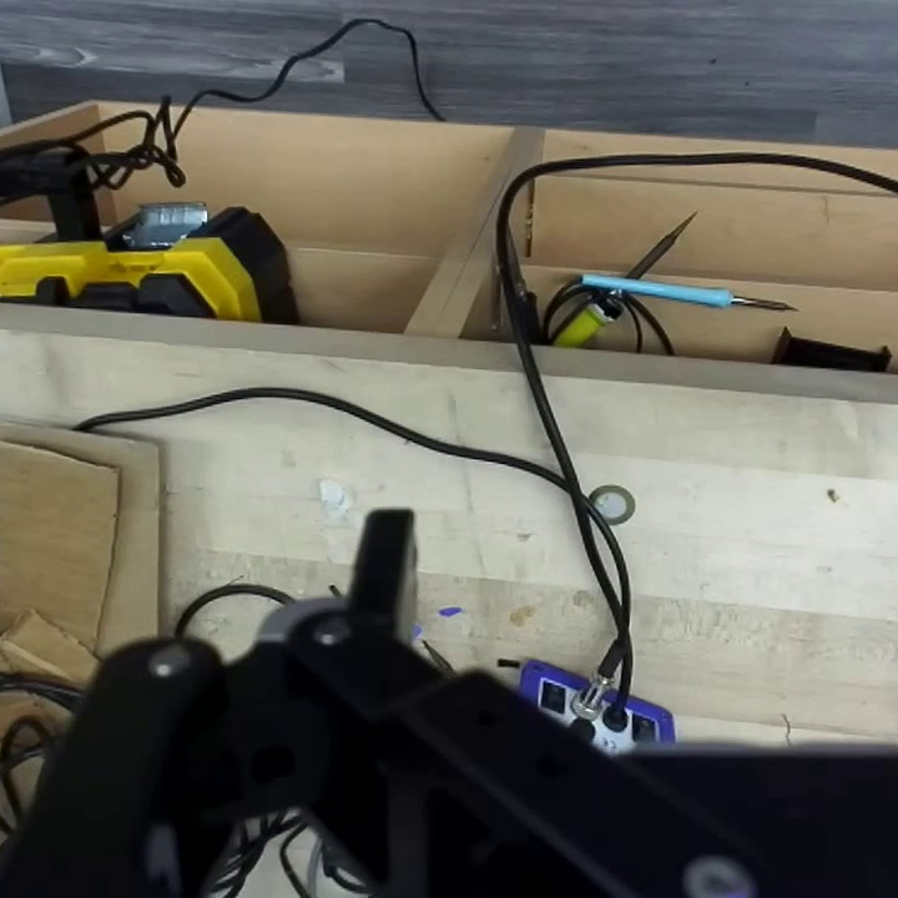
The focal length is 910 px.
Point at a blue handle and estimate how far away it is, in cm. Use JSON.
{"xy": [690, 294], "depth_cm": 74.9}
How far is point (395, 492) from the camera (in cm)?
52.4
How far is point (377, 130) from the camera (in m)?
1.21
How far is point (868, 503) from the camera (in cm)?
49.0
